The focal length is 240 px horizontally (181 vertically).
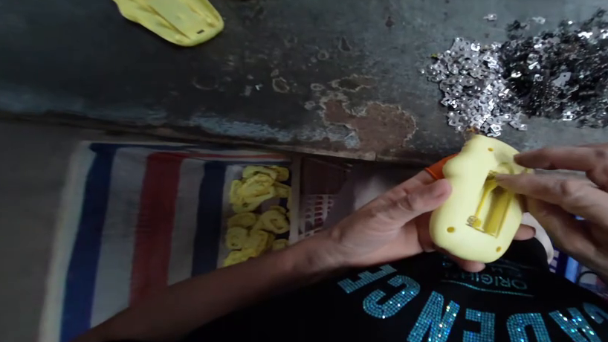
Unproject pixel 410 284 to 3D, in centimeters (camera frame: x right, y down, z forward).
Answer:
(5.9, 9.6, 14.0)

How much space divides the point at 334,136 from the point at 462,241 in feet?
0.593

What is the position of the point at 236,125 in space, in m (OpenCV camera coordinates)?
(-0.057, -0.058, 0.301)

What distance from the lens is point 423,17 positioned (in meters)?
0.237

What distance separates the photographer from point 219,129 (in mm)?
308

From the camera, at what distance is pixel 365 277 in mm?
160

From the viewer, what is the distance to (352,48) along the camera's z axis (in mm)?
264

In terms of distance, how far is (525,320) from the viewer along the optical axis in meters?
0.094

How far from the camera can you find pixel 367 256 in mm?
180

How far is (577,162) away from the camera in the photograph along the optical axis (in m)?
0.082

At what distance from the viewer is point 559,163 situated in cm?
9.0

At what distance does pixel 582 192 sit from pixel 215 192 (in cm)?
110.7

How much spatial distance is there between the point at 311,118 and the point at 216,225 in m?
0.937

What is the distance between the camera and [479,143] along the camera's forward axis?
13.9 centimetres

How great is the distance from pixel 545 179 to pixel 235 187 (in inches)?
42.34

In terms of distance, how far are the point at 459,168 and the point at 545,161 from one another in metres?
0.053

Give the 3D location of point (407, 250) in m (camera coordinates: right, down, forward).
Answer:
(0.072, 0.083, 0.176)

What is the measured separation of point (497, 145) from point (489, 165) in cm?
2.5
